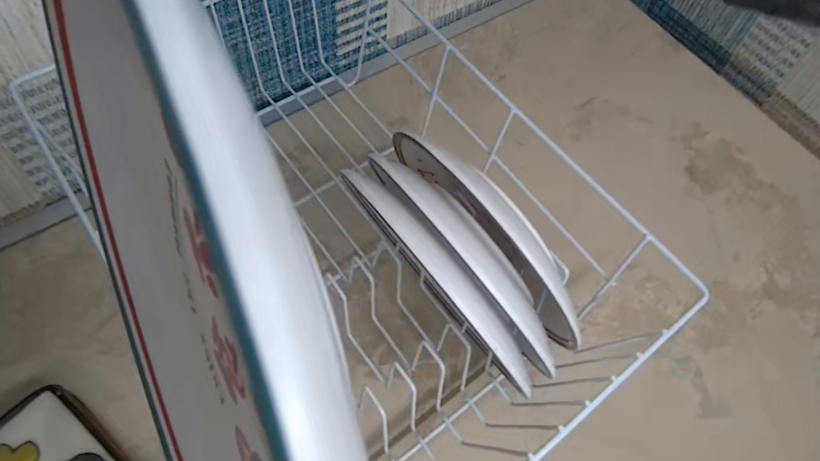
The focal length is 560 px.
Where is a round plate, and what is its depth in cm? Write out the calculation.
Position in the image: (456, 176)
Opposite edges: (421, 139), (578, 324)
Size in the image = √((578 − 421)² + (324 − 139)²) = 243 px
Physical size ≈ 14.6 cm
Depth = focal length × physical size ÷ size in the image = 560 × 14.6 ÷ 243 = 33.6 cm
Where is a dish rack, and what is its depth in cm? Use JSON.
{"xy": [352, 69], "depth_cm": 63.2}
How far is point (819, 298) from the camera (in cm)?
53.6
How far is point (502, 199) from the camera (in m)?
0.336
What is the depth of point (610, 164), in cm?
59.4
